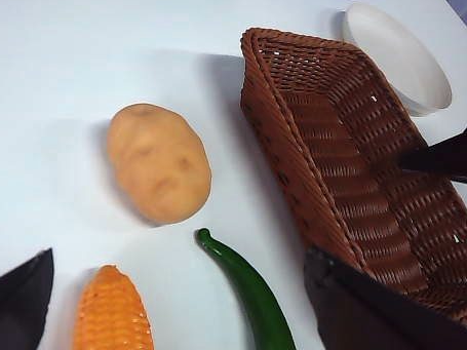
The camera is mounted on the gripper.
As seen in the photo, which lies farther from the camera: the potato or the white plate near (405, 62)? -> The white plate.
For a two-finger grasp, how wide is the potato, in cm? -> 6.3 cm.
